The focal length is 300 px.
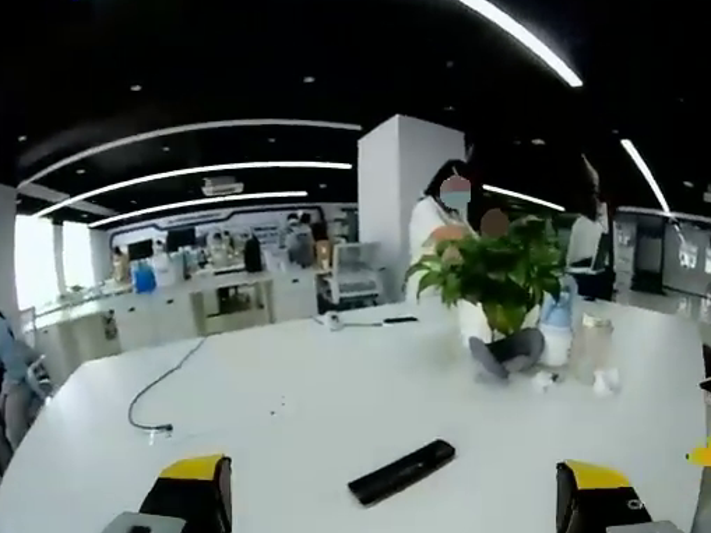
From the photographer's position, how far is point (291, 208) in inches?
190.97

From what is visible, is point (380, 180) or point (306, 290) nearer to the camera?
point (306, 290)

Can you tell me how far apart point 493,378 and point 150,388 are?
31.03 inches

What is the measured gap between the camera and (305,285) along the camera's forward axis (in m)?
2.79

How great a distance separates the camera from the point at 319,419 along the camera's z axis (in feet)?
1.43

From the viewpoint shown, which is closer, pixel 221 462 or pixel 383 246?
pixel 221 462

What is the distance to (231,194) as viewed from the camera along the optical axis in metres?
4.58

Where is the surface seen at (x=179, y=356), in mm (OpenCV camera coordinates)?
(-542, 241, 749)

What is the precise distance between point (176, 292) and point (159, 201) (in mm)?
2773

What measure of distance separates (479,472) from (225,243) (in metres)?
4.42

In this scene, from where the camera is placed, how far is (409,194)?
127.29 inches

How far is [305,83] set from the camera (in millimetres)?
2547

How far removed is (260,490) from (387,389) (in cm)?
31.0

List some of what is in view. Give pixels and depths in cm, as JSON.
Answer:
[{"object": "remote", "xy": [401, 472], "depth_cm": 28.7}, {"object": "white table", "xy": [285, 403], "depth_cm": 48.8}, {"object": "potted plant", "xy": [496, 271], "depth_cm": 58.1}]

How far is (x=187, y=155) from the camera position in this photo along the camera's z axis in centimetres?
379.8

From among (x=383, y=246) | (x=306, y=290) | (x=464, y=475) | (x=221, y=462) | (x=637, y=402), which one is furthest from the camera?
(x=383, y=246)

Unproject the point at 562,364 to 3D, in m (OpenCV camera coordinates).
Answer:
(0.449, 0.202, 0.502)

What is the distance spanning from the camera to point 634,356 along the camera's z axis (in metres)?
0.48
